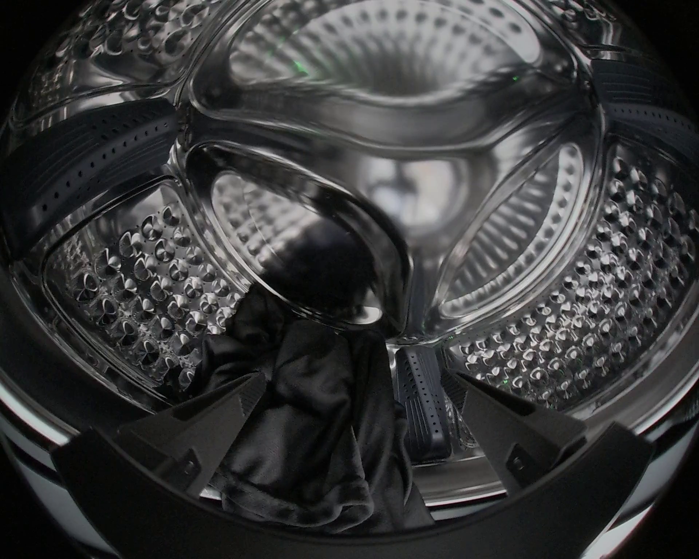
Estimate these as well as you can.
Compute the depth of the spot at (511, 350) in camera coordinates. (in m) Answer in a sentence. The depth of the spot at (511, 350) is 0.217 m.
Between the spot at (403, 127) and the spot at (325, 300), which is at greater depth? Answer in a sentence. Of the spot at (403, 127) and the spot at (325, 300), the more distant from the viewpoint is the spot at (325, 300).
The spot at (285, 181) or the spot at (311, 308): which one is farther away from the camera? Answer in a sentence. Of the spot at (285, 181) and the spot at (311, 308), the one with the larger depth is the spot at (311, 308).
